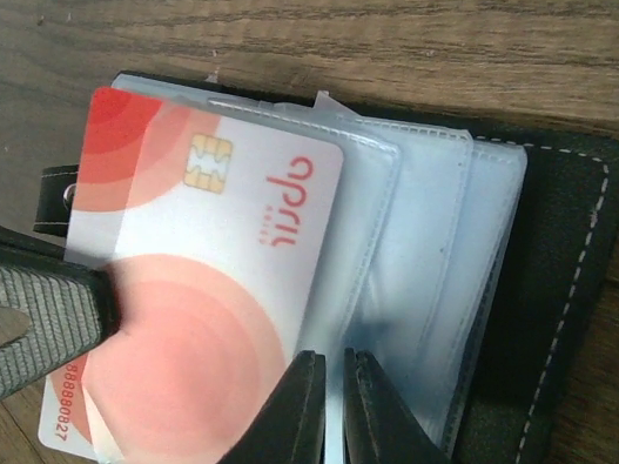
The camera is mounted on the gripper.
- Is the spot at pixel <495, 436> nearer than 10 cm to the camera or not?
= yep
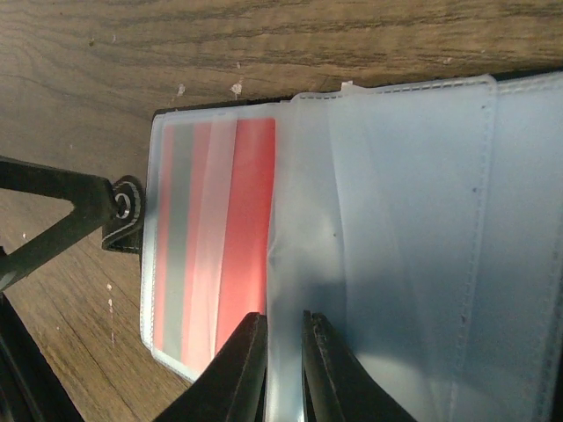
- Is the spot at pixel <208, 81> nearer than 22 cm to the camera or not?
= yep
